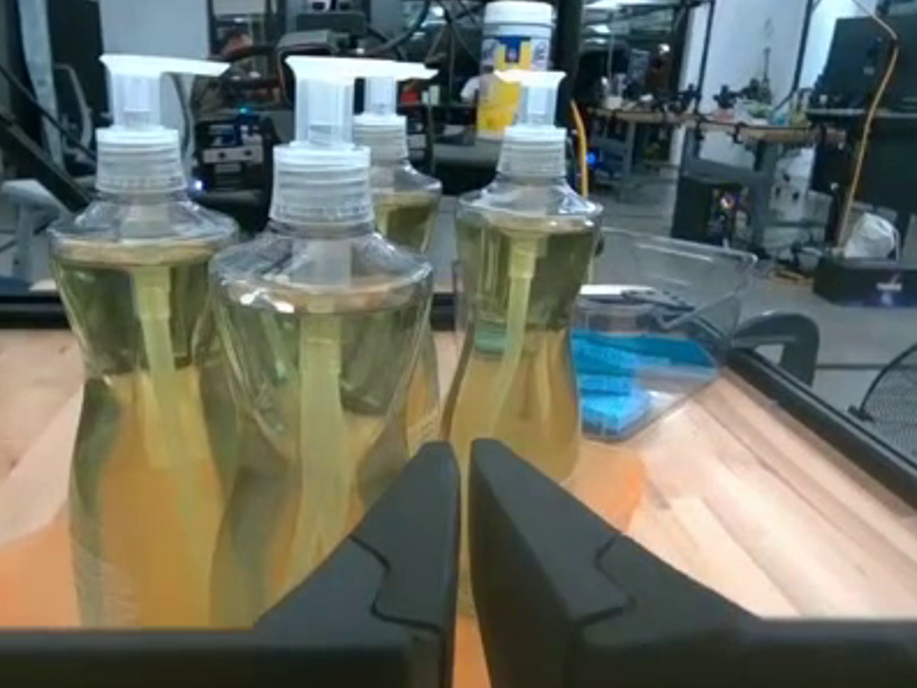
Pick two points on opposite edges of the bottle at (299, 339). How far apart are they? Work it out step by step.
True size ≈ 5.7 cm
Edge pixels: (221, 339), (422, 339)
Size in pixels = 422 - 221 = 201 px
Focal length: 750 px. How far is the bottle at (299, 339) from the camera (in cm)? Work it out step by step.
Distance = focal length * true size / size in pixels = 750 * 5.7 / 201 = 21.3 cm
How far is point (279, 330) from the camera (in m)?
0.199
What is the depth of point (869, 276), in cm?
394.7
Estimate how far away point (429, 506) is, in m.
0.081
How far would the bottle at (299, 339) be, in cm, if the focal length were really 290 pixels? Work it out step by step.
Distance = focal length * true size / size in pixels = 290 * 5.7 / 201 = 8.2 cm
